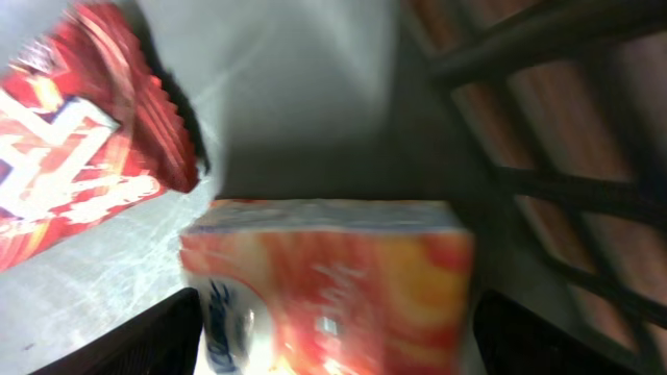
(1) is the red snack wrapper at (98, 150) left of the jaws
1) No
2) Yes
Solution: 2)
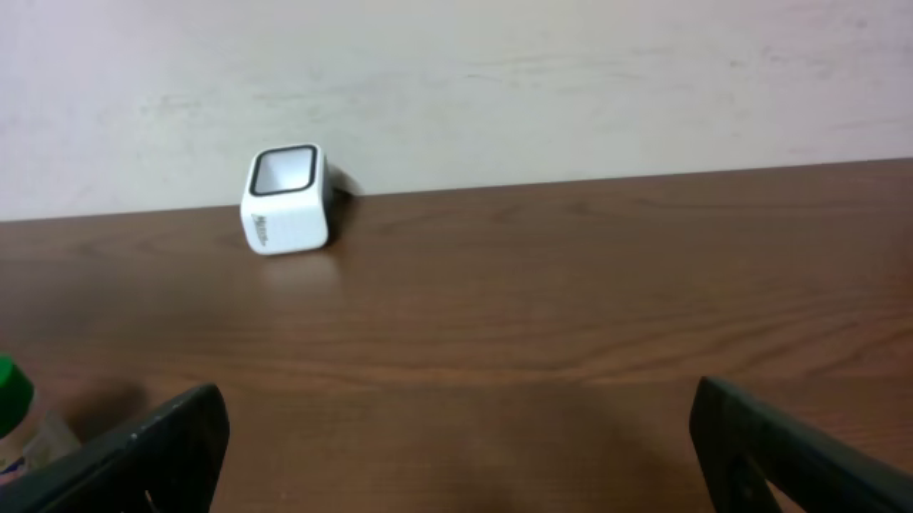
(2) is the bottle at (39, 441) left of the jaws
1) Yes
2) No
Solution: 1)
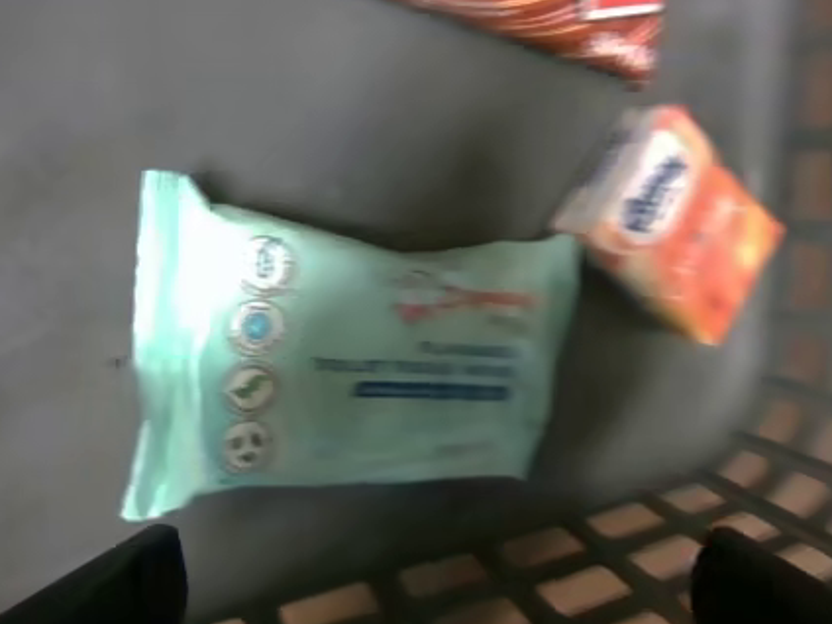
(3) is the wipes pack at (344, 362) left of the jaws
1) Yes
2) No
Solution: 1)
